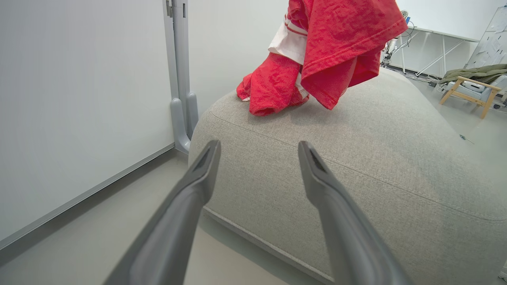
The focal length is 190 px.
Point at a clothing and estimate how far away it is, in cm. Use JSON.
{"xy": [337, 31], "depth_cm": 25.8}
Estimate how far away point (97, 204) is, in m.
0.511
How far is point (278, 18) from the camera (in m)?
1.029
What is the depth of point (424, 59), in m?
3.081
